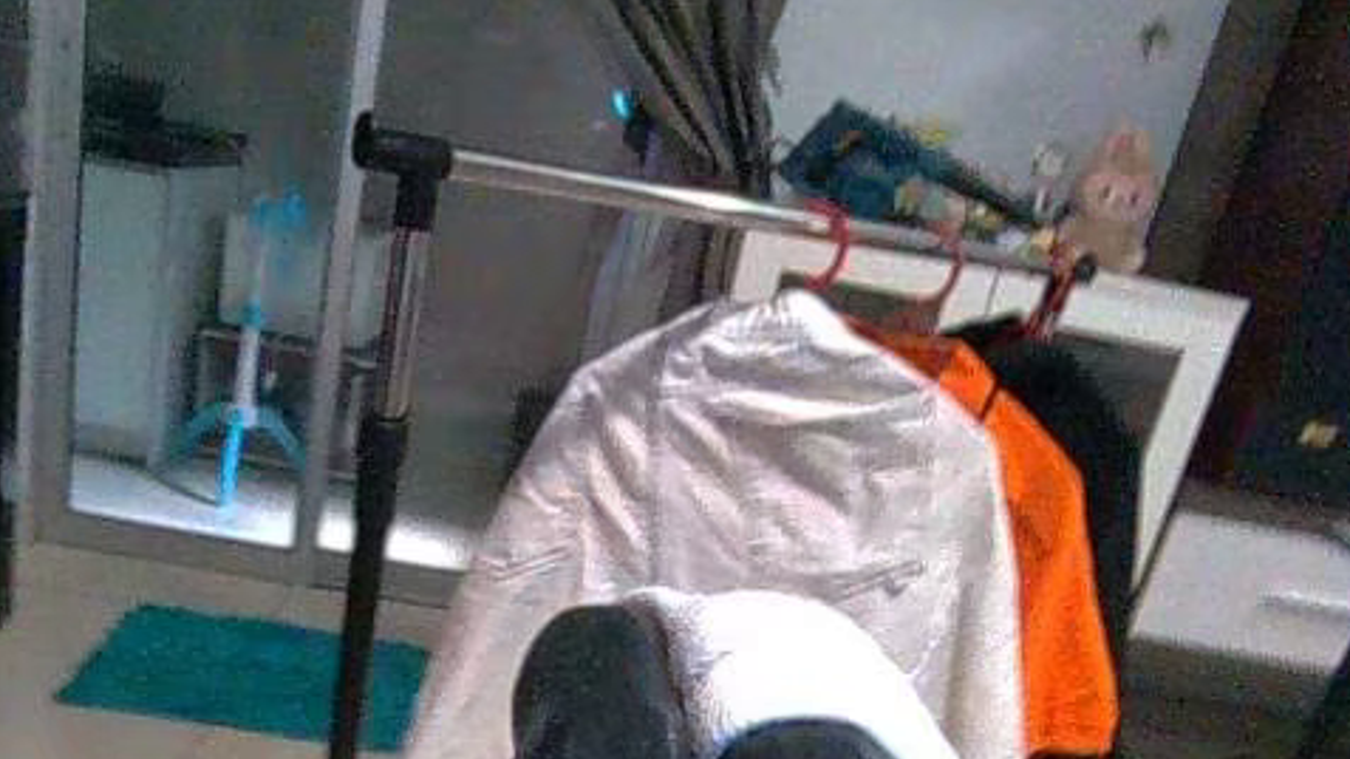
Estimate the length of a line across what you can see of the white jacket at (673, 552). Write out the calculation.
Physical span ≈ 41.4 cm
Endpoints: (479, 548), (1011, 560)
Apparent span = √((1011 − 479)² + (560 − 548)²) = 532 px
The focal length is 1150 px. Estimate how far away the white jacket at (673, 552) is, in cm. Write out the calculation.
Depth = focal length × physical span / apparent span = 1150 × 41.4 / 532 = 89.5 cm
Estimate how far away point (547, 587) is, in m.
0.930
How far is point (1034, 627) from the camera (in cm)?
90.8
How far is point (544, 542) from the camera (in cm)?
92.4
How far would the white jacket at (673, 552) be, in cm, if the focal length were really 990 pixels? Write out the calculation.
Depth = focal length × physical span / apparent span = 990 × 41.4 / 532 = 77.0 cm
